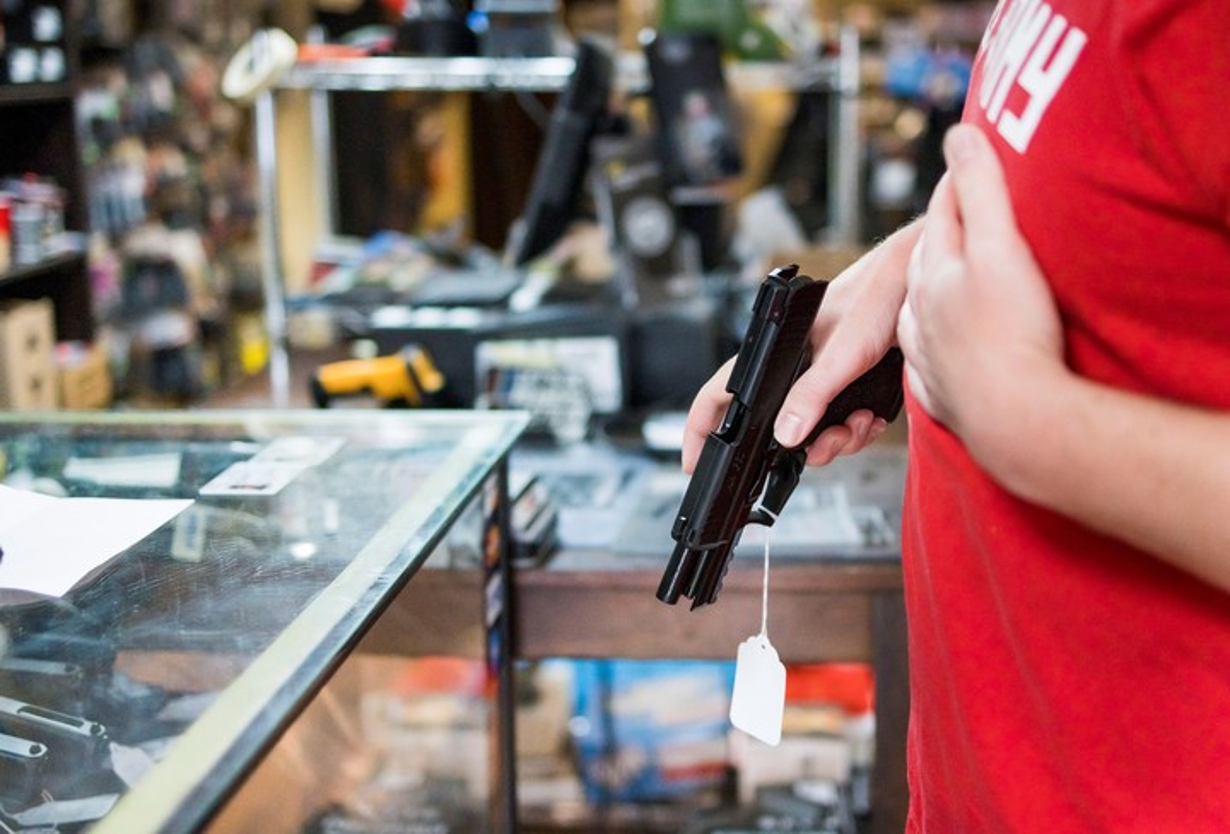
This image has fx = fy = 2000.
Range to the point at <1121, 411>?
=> around 94.2 cm
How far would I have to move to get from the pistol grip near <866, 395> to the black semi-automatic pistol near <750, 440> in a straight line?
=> around 8.4 cm
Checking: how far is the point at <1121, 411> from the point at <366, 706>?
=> around 93.9 cm
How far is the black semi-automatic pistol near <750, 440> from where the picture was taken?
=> around 118.0 cm
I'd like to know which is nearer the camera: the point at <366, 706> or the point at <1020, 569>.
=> the point at <1020, 569>
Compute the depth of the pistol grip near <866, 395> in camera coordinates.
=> around 121.3 cm
